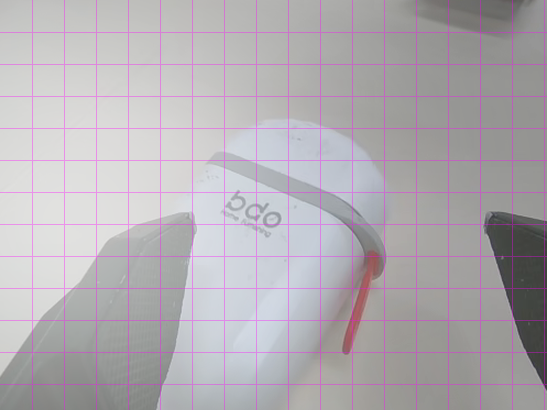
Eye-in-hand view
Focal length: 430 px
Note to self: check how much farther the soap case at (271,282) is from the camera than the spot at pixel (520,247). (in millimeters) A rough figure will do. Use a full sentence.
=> Taking the spot at pixel (520,247) as the reference, the soap case at (271,282) is farther away by 24 mm.
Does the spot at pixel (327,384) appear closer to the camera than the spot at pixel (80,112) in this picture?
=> yes
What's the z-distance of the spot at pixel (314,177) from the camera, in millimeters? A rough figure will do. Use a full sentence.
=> The spot at pixel (314,177) has a depth from the camera of 132 mm.
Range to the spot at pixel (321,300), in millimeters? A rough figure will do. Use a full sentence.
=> From the lens, the spot at pixel (321,300) is about 116 mm away.
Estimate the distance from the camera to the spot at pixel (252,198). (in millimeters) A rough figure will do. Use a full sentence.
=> The camera sees the spot at pixel (252,198) at a depth of 129 mm.
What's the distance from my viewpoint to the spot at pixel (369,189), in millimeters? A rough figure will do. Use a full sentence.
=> The spot at pixel (369,189) is at a depth of 132 mm.
